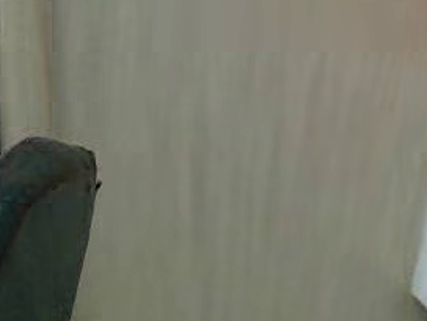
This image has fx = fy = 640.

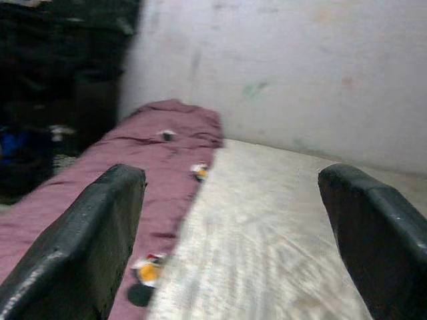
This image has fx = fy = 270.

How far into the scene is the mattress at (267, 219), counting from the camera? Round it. Approximately 79 cm
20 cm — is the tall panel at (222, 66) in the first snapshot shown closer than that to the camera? No
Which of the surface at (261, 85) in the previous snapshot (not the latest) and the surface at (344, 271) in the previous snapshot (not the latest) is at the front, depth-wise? The surface at (261, 85) in the previous snapshot (not the latest)
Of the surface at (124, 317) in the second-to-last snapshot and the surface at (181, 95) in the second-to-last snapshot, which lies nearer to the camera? The surface at (181, 95) in the second-to-last snapshot
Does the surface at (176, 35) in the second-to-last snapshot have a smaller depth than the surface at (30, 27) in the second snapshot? Yes
